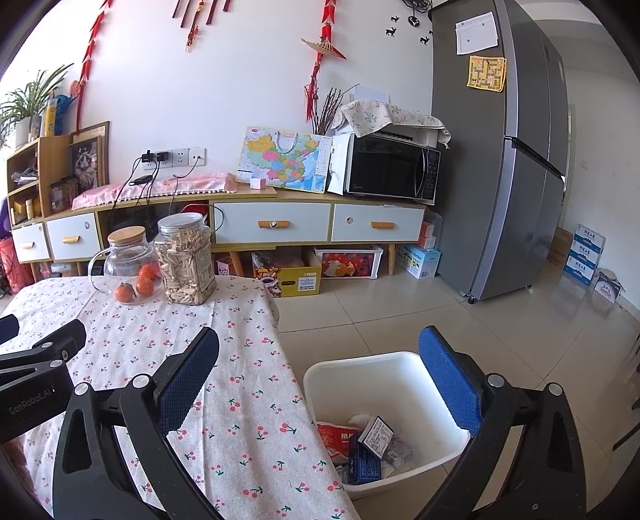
In this image, the depth of the spot at (x=305, y=456) is roughly 20cm.
Along the camera's viewing axis, the white bin @ (x=400, y=384) is 42cm out.
In this image, the depth of the microwave @ (x=392, y=168) is roughly 96cm.
The estimated depth of the trash @ (x=366, y=442) from the camera is 34cm.
